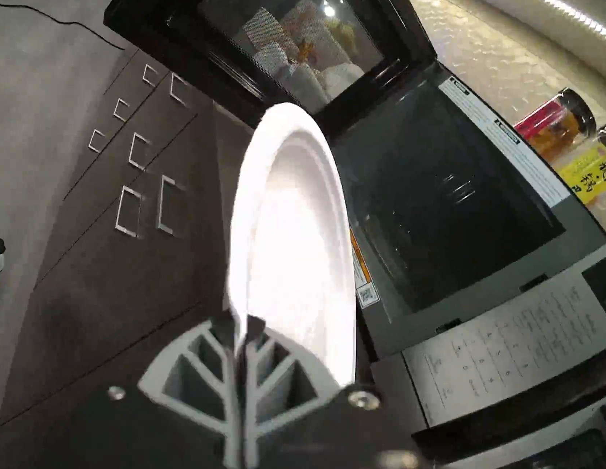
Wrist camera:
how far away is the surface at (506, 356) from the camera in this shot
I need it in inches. 13.3
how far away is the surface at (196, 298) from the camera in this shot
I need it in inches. 13.3
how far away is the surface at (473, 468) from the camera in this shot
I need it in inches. 12.2
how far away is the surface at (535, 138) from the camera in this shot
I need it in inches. 24.4
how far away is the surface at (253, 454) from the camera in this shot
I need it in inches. 2.4
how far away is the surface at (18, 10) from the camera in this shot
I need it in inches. 56.1
